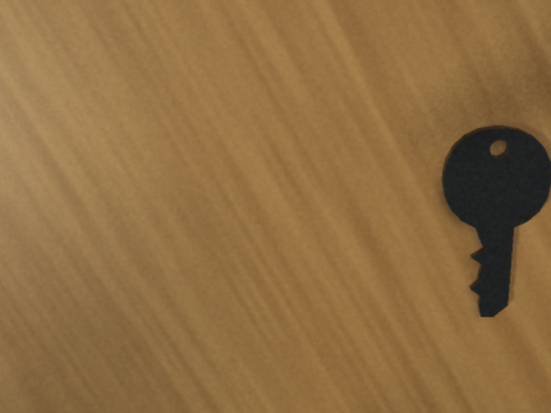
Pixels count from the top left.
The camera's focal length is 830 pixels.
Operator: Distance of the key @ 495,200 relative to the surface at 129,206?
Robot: 8.3 centimeters
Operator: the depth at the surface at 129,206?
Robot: 19.3 centimeters
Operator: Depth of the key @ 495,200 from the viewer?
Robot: 18.5 centimeters
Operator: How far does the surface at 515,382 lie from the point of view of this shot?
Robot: 20.1 centimeters
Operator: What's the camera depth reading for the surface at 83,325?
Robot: 20.2 centimeters
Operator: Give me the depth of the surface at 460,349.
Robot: 19.9 centimeters
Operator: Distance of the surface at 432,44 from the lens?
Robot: 17.9 centimeters
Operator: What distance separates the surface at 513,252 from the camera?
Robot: 19.1 centimeters
